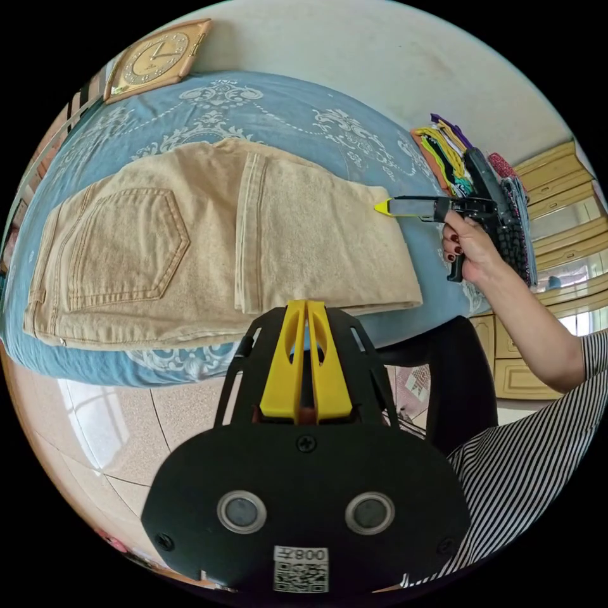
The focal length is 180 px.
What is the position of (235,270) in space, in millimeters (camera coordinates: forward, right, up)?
(243, -104, 57)

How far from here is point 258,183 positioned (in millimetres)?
246

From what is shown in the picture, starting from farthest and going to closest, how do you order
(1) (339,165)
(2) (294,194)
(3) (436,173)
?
(3) (436,173)
(1) (339,165)
(2) (294,194)

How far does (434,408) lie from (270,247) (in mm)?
679

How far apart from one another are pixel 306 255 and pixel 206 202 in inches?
7.38

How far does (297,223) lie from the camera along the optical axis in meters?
0.29

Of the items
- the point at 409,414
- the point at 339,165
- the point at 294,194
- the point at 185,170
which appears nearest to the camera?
the point at 185,170

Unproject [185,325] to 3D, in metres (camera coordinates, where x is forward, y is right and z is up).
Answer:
(0.196, -0.155, -0.019)

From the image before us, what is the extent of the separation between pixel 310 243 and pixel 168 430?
4.119 ft

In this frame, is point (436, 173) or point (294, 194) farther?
point (436, 173)

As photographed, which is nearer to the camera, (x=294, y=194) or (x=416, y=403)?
(x=294, y=194)

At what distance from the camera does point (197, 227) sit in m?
0.23

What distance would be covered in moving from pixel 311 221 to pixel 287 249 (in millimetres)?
80

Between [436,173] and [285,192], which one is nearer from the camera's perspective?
[285,192]

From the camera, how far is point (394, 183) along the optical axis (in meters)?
0.48

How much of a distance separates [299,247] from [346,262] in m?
0.09

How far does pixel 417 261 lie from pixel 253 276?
1.456 ft

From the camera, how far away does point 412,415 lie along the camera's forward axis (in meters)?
1.28

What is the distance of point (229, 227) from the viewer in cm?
24.5

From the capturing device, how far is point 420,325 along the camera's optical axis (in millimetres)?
420

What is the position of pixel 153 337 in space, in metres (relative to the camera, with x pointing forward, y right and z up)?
(0.168, -0.187, -0.033)

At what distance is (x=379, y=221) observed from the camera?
377 mm

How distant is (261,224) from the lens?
0.26 metres
